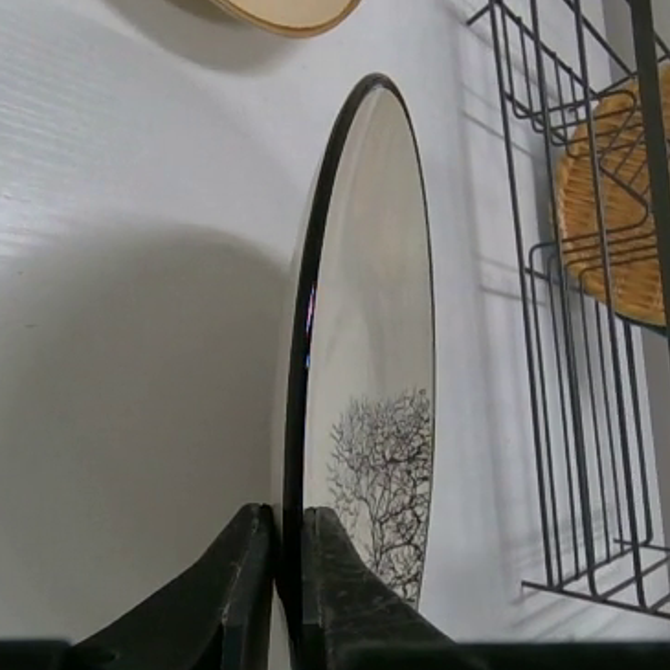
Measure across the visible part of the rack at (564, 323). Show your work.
Actual size ≈ 56.6 cm
Opposite edges: (602, 28), (662, 618)
Size in pixels = √((662 − 602)² + (618 − 28)²) = 593 px
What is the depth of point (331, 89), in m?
0.334
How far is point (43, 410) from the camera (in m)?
0.210
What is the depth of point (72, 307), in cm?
22.0
